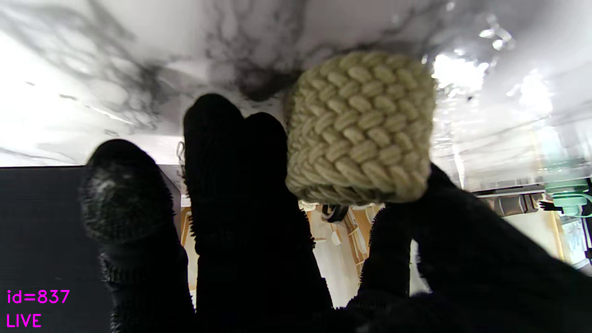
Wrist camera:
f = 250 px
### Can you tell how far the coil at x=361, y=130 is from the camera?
0.063 metres

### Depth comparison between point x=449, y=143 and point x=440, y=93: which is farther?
point x=449, y=143

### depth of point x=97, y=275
0.137 metres

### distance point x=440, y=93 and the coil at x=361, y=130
0.050 metres

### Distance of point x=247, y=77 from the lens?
0.071 metres

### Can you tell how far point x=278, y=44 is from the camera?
0.059 metres

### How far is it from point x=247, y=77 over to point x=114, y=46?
0.031 metres

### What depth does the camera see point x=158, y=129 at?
0.102 metres

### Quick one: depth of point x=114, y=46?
0.055 metres

